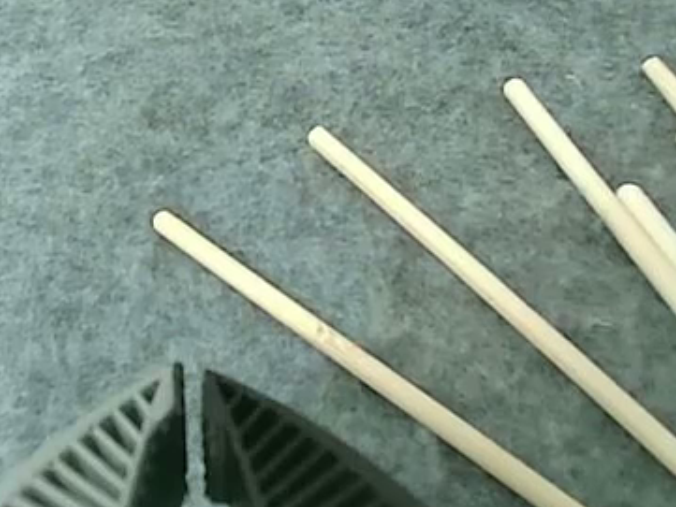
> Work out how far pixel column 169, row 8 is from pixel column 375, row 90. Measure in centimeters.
~6.7 cm
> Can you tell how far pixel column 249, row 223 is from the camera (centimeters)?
20.6 cm, roughly.
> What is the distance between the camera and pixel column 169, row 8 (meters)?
Roughly 0.240 m from the viewpoint.
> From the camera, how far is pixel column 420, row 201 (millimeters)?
Somewhere near 208 mm.
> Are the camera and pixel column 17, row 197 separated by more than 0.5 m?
No.
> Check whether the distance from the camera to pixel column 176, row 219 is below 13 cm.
No.
